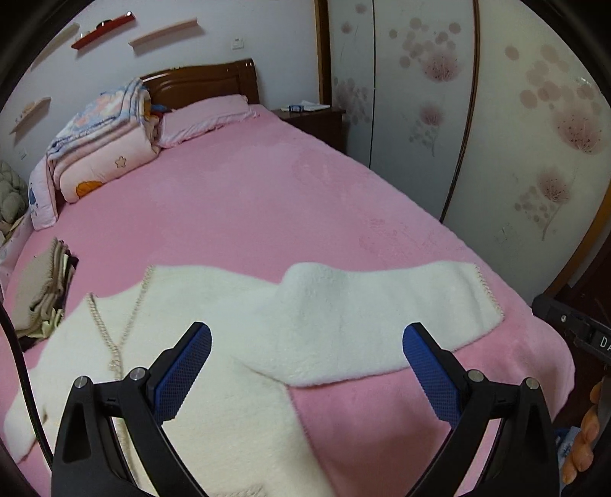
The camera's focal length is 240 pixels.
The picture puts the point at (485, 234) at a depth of 81.3 cm.
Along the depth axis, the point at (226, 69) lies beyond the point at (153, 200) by 49.4 cm.
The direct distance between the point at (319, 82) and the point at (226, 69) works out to 74.3 cm.
